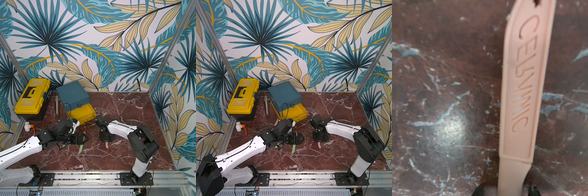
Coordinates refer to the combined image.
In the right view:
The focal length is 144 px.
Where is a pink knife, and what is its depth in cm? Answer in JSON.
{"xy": [523, 85], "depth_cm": 6.9}
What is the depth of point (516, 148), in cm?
8.2
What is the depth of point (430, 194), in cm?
9.9
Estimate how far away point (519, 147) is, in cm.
8.1
